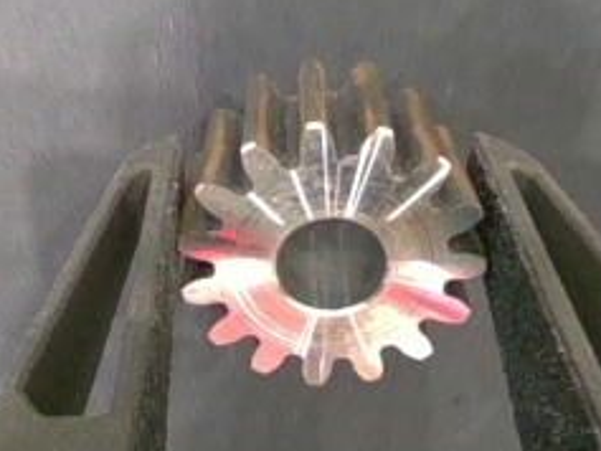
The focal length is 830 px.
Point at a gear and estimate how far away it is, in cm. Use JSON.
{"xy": [333, 262], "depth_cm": 11.0}
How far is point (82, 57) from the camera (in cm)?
14.5
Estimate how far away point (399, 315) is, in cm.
11.1
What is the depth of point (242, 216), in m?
0.109
